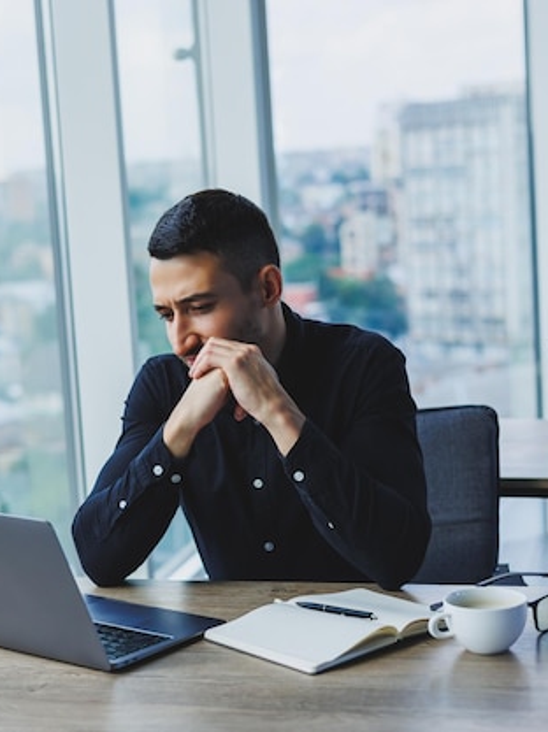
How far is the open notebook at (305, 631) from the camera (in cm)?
180.3
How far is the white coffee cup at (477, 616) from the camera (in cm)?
169.6
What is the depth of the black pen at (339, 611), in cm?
187.6
